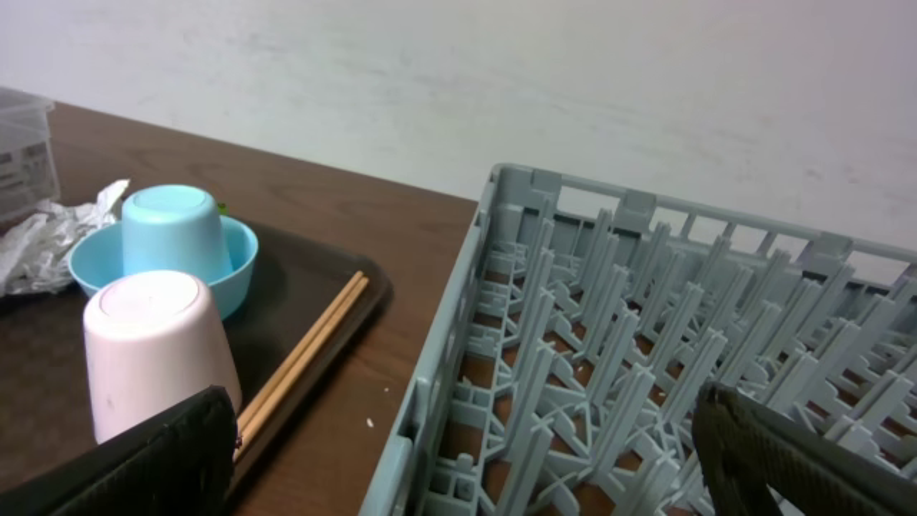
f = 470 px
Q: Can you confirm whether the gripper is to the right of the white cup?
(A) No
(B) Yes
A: (B)
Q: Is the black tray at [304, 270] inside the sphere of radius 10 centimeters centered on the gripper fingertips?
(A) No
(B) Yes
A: (A)
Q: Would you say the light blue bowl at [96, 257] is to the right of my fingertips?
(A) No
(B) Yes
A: (A)
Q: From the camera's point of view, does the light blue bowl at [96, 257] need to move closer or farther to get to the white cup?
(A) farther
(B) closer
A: (B)
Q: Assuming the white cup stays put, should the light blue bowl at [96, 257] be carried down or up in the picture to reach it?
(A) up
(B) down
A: (B)
